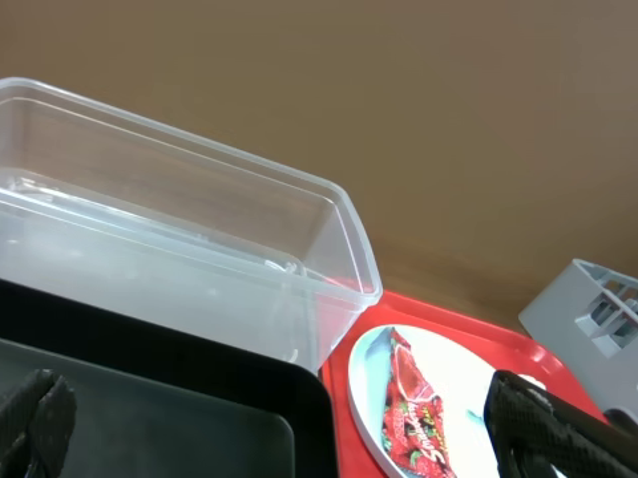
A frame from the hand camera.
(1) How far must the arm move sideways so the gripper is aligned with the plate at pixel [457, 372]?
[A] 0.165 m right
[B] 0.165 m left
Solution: [A]
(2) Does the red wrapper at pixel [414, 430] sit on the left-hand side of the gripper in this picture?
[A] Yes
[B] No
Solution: [B]
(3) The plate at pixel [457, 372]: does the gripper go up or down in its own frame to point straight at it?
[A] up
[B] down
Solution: [B]
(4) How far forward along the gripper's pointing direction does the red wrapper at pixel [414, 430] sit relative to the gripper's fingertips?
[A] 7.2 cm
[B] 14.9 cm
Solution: [B]
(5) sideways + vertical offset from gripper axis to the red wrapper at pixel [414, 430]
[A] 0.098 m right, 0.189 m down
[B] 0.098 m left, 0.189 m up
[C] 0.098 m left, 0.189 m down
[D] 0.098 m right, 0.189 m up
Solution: [A]
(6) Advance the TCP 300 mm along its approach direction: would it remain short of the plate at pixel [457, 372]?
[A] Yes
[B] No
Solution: [B]
